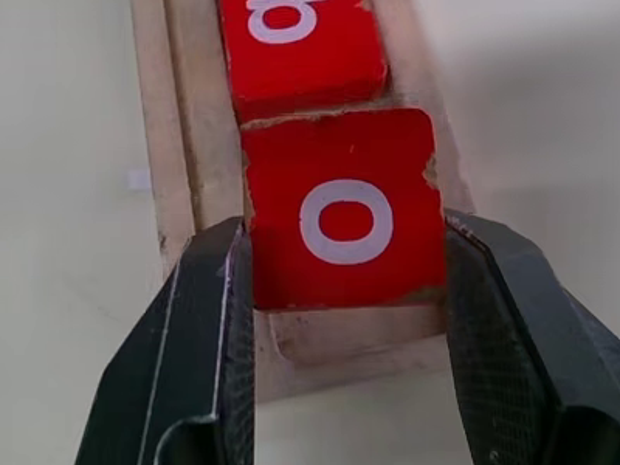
The distance between the lens and the spot at (324, 386) is 106 mm.
Measured from the camera, the spot at (428, 186) is 94 mm away.
Seen from the camera, the spot at (230, 332) lies at a depth of 69 mm.
When the spot at (335, 17) and the spot at (417, 152) are compared by distance to the camera, the closer is the spot at (417, 152).
The camera sees the spot at (251, 158) at a depth of 96 mm.
